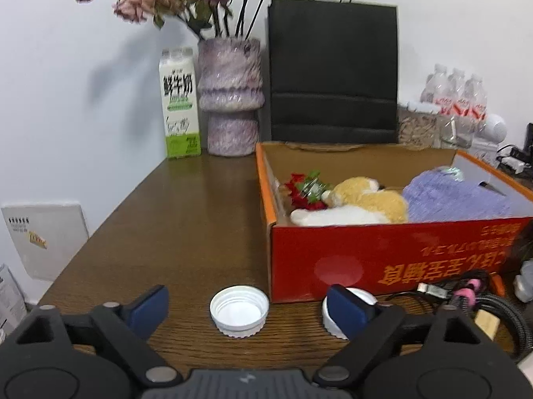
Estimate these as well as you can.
The true width of the white bottle cap at column 238, row 308 is 4.1 centimetres.
The estimated depth of the white bottle cap at column 238, row 308 from the camera is 20.4 centimetres.
Looking at the milk carton at column 177, row 77 and the red cardboard box at column 379, row 258, the one further back is the milk carton.
